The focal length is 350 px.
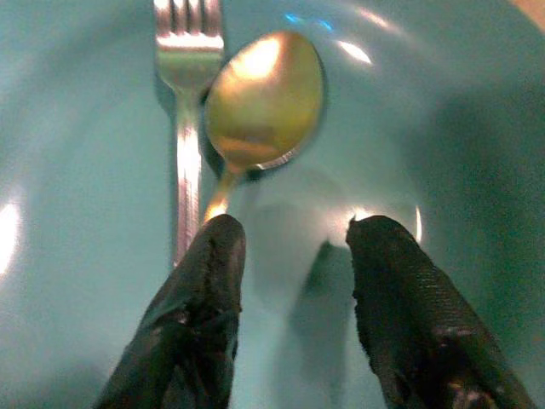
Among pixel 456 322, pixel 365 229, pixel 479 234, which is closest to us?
pixel 456 322

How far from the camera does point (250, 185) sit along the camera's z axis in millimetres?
117

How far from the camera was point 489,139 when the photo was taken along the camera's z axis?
0.11 meters

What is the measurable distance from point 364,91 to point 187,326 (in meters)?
0.10

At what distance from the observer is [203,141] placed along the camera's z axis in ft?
0.39

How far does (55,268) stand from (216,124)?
6.7cm

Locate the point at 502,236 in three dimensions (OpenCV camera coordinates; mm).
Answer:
(71, 11, 107)

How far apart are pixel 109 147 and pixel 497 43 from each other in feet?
0.44

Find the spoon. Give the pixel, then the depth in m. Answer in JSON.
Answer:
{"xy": [263, 103], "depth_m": 0.117}

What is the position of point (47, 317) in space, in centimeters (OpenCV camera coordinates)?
(-6.6, 3.4, 10.2)

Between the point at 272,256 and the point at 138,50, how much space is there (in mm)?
84

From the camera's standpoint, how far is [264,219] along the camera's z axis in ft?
0.38

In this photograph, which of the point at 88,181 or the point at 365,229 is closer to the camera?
the point at 365,229

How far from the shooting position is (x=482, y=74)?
4.42 inches

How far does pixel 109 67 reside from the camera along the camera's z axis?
0.12 meters

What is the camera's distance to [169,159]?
0.391 feet

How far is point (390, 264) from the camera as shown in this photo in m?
0.07

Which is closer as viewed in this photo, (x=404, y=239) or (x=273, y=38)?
(x=404, y=239)
